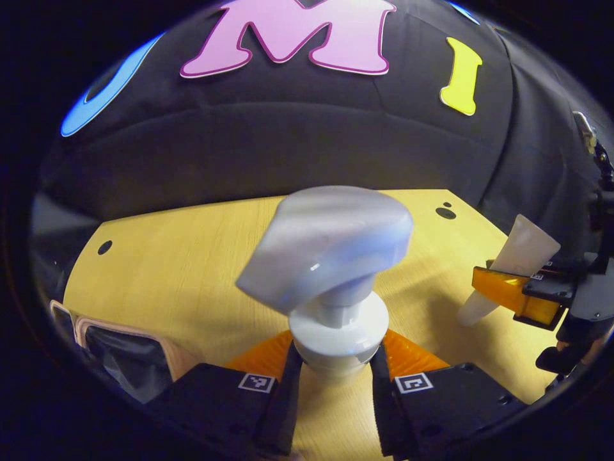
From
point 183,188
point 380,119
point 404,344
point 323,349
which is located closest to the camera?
point 323,349

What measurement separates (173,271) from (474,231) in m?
0.652

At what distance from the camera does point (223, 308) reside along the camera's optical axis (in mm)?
255

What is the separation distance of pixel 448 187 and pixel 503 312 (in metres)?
0.469

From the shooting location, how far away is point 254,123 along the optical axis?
32.5 centimetres

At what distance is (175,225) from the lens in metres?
0.416

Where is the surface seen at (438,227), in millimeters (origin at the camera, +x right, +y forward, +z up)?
(289, 394, 9)

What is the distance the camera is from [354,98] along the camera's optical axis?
1.001 feet

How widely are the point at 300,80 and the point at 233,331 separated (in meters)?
0.444

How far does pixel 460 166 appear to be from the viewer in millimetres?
456

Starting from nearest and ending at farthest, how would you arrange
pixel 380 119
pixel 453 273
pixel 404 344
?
pixel 404 344 < pixel 453 273 < pixel 380 119

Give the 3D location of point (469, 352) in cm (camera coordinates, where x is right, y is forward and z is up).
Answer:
(20.5, 16.2, -18.7)

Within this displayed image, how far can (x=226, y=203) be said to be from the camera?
0.482 metres

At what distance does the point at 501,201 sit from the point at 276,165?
797 millimetres

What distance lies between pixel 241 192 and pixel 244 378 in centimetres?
44.7

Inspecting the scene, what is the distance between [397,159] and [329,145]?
175 millimetres

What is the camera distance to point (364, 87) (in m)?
0.285

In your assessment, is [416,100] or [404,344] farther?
[416,100]

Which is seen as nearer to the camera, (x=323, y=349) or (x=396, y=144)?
(x=323, y=349)

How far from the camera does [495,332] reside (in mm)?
172

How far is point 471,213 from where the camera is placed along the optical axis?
44.7 centimetres

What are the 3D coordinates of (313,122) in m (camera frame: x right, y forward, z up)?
(0.003, 0.341, 0.228)

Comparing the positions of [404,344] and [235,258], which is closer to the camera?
[404,344]
